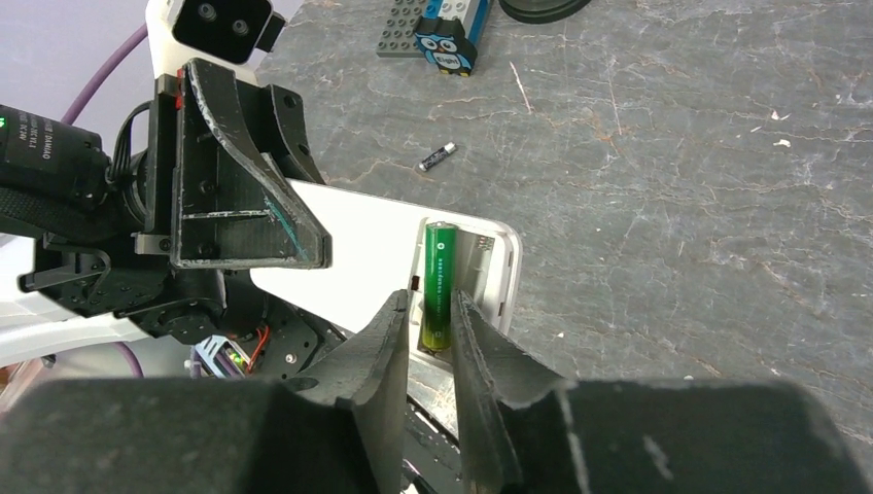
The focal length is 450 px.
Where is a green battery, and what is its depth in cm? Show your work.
Pixel: (441, 232)
Opposite edges: (436, 351), (441, 222)
Span in pixels = √((441 − 436)² + (351 − 222)²) = 129 px
Actual span ≈ 4.3 cm
Distance = focal length × actual span / span in pixels = 450 × 4.3 / 129 = 15.0 cm
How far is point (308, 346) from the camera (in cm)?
45.3
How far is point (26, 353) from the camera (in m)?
0.353
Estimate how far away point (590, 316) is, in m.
0.369
